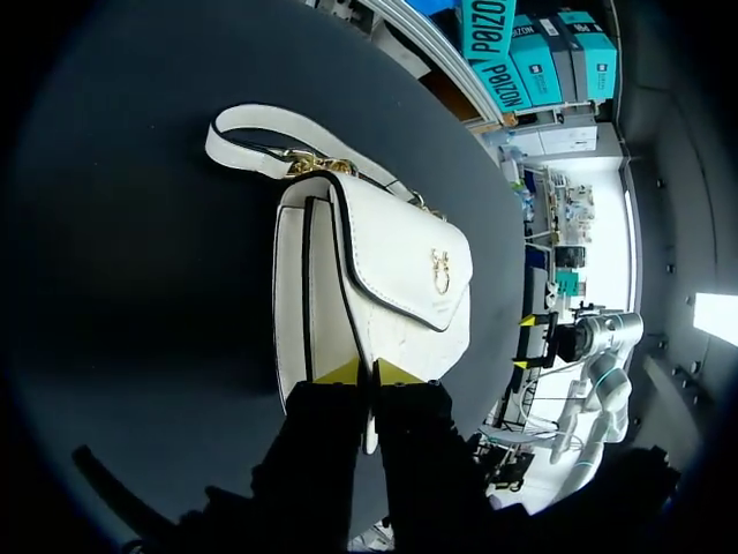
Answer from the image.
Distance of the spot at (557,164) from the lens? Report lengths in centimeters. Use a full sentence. The spot at (557,164) appears at a camera distance of 306.5 centimeters.
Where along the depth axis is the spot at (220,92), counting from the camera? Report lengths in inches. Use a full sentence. Along the camera's viewing axis, the spot at (220,92) is 4.5 inches out.
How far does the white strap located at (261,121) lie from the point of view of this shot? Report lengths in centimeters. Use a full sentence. From where the picture was taken, the white strap located at (261,121) is about 13.5 centimeters away.
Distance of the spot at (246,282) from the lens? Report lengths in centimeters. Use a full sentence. The distance between the lens and the spot at (246,282) is 14.2 centimeters.
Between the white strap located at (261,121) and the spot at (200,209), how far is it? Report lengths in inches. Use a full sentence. The distance separating the spot at (200,209) and the white strap located at (261,121) is roughly 3.0 inches.
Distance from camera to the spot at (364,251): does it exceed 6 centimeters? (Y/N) Y.
